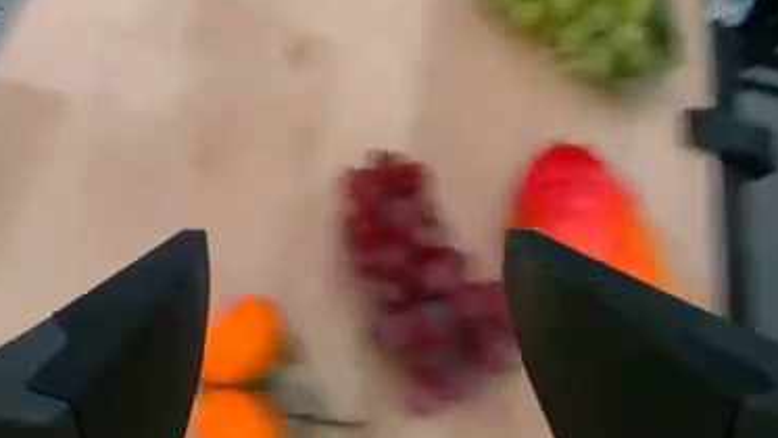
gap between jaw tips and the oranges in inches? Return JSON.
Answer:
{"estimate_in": 7.8}
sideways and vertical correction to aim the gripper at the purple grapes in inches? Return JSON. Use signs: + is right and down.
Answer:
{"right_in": 1.7, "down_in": 4.2}
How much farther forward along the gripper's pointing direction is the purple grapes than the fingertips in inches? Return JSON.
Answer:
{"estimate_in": 6.6}
